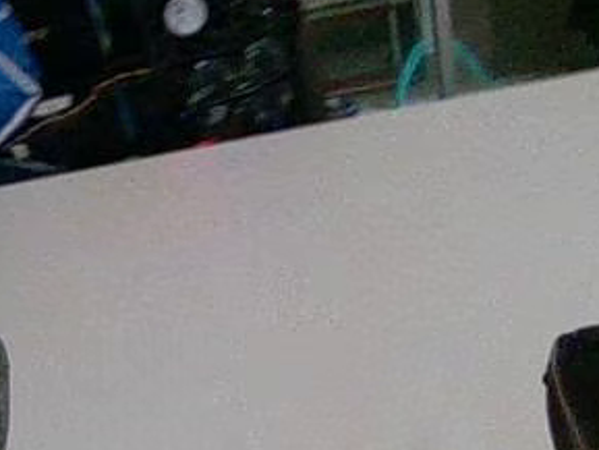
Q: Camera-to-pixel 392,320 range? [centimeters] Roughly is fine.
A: Approximately 38 centimetres.
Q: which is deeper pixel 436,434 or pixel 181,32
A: Pixel 181,32.
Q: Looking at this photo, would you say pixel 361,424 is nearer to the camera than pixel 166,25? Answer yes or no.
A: Yes.
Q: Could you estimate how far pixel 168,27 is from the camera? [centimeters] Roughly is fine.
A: Approximately 94 centimetres.
